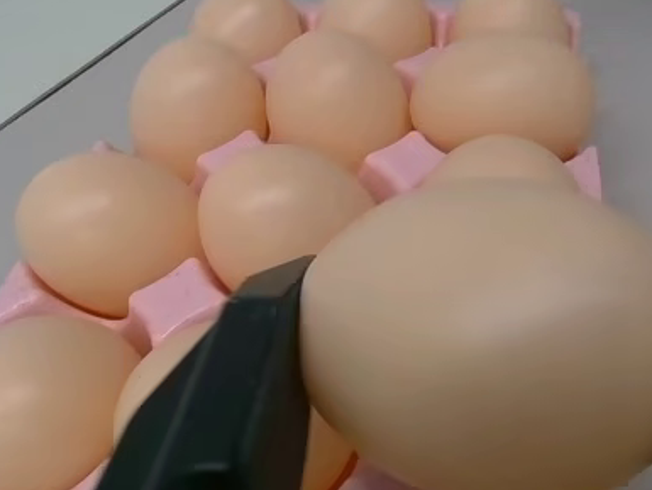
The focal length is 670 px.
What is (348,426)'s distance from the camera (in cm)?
7.7

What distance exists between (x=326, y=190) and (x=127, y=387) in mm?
57

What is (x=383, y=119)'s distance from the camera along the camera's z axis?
178 millimetres

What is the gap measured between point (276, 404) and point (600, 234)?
0.041 m

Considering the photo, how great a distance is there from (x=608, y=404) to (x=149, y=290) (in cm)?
10.6

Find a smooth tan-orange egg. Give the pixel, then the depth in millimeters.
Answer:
[500, 334], 68 millimeters

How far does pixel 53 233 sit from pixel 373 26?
115 mm

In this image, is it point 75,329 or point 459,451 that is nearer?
point 459,451

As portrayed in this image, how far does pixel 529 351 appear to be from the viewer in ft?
0.221

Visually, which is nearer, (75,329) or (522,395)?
(522,395)

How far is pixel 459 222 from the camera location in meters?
0.077

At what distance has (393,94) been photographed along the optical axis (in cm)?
18.1

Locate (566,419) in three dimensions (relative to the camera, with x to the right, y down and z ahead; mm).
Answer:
(25, 18, 67)

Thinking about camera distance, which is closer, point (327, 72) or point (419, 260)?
point (419, 260)

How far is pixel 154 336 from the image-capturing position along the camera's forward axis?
0.144m

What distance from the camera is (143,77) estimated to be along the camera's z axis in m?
0.196

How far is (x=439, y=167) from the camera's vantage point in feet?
0.509

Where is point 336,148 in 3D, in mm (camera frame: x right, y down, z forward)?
(3, -25, 175)
